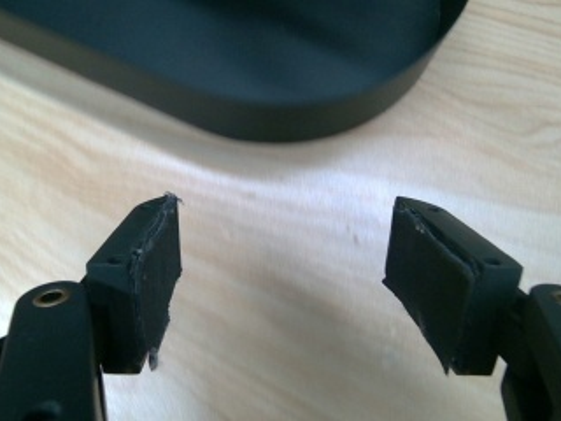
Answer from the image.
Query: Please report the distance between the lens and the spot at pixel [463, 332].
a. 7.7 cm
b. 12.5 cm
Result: a
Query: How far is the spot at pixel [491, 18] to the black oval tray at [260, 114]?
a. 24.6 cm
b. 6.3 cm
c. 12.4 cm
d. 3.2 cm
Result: c
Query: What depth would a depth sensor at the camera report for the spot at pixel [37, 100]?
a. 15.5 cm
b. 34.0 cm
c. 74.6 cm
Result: a
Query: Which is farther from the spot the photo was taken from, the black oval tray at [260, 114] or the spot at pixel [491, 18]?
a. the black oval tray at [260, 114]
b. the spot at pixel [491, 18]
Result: b
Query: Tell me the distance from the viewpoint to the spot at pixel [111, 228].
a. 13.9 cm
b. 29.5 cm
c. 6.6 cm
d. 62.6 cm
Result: a
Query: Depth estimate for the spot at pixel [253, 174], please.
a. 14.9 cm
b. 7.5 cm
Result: a
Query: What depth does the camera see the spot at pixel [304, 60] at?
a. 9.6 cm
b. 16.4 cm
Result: b
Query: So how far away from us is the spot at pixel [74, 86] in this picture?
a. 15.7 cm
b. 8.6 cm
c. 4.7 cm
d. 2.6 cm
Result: a
